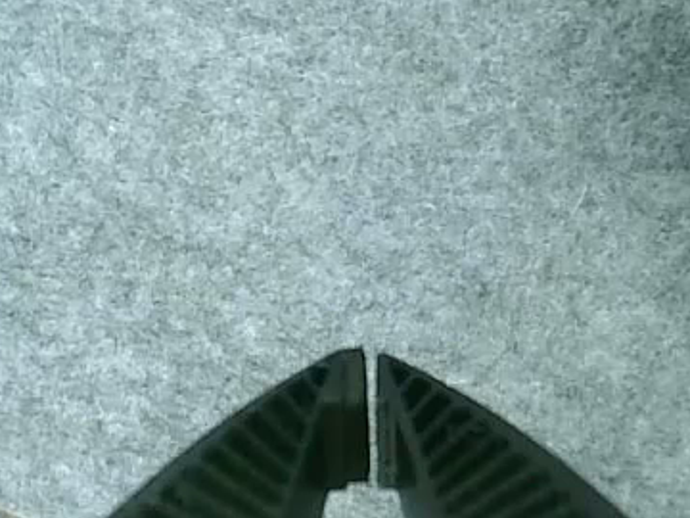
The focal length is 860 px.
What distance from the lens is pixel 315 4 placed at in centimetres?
20.8

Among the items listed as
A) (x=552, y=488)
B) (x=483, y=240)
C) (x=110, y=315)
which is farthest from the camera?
(x=110, y=315)

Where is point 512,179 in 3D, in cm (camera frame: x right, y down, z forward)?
(4.1, -1.9, 20.9)

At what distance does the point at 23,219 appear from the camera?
24.1 centimetres

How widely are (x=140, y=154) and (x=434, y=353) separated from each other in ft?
0.30

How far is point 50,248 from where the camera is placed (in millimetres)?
242

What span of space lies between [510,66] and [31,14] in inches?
4.79

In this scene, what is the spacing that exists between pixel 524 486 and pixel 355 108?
132mm

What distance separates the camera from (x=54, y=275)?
0.24m

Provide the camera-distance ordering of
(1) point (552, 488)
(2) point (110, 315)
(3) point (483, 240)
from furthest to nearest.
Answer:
1. (2) point (110, 315)
2. (3) point (483, 240)
3. (1) point (552, 488)

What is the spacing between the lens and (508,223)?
0.21 metres

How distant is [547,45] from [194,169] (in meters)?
0.10

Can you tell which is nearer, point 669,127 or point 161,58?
point 669,127

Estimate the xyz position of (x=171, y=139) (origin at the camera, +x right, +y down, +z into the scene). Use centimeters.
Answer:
(-4.4, -3.1, 22.6)

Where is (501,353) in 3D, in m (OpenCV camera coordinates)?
(0.040, 0.025, 0.222)

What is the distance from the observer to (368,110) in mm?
212

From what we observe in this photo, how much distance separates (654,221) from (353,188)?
0.244 ft

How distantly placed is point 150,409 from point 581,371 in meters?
0.12

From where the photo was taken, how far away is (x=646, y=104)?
0.646 feet

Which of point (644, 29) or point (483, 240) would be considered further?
point (483, 240)

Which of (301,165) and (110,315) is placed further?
(110,315)

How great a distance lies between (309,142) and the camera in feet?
0.71

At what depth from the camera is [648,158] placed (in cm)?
20.0
